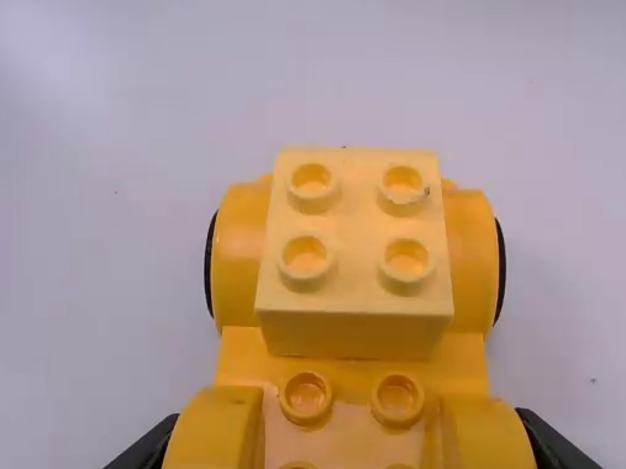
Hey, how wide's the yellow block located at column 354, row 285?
The estimated width of the yellow block located at column 354, row 285 is 3.2 cm.
